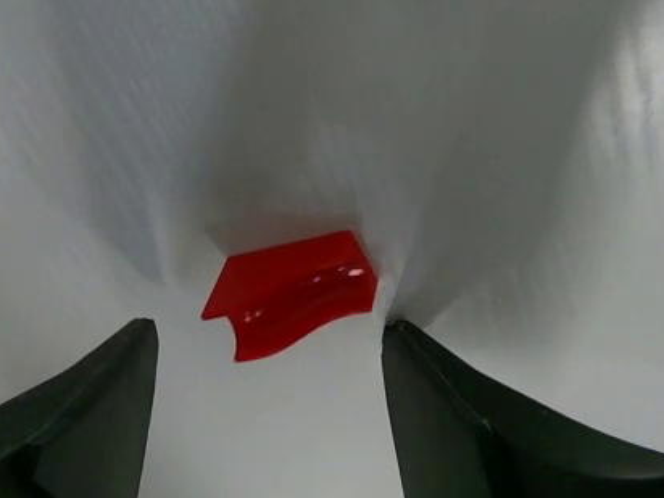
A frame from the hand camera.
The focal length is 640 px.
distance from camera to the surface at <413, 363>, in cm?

12.0 centimeters.

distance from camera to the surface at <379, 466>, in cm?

19.4 centimeters.

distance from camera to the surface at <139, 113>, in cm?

12.3 centimeters.

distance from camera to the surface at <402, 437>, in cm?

13.1 centimeters.

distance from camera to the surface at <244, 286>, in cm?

13.8 centimeters.

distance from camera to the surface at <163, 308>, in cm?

16.3 centimeters.

